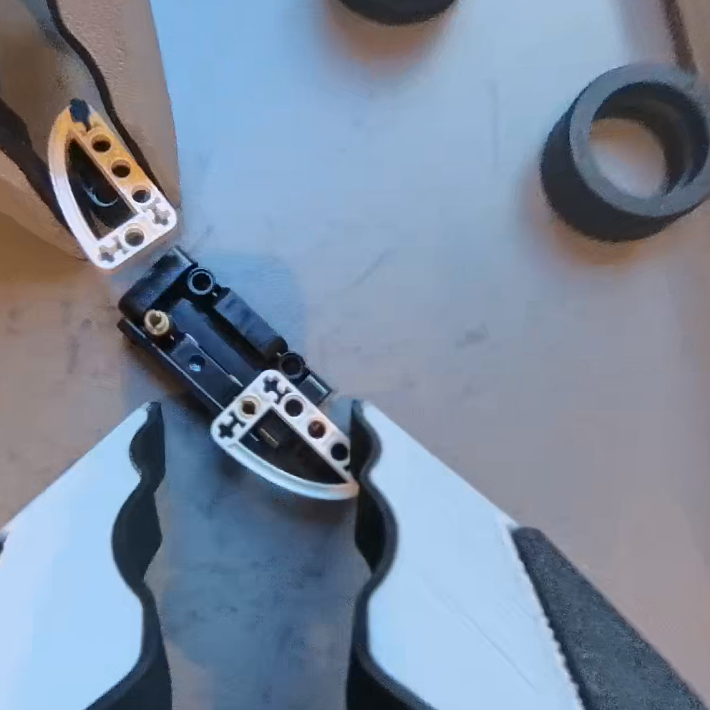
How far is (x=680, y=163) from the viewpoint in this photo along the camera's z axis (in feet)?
0.611

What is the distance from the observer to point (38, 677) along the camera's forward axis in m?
0.058

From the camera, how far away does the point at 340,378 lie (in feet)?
0.526

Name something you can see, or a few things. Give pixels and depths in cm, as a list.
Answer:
- block [207,336]: 15.3 cm

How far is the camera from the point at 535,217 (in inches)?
7.15

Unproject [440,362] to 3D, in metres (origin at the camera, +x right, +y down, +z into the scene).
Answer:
(0.022, 0.004, 0.166)

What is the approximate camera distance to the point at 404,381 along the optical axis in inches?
6.43

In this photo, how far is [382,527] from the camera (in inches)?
3.90

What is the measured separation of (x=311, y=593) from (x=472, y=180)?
123mm

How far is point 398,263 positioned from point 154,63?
77 millimetres

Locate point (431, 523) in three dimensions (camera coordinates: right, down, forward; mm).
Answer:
(12, 28, 96)

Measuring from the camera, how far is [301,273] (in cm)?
16.6

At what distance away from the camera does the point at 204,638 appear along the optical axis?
0.136m
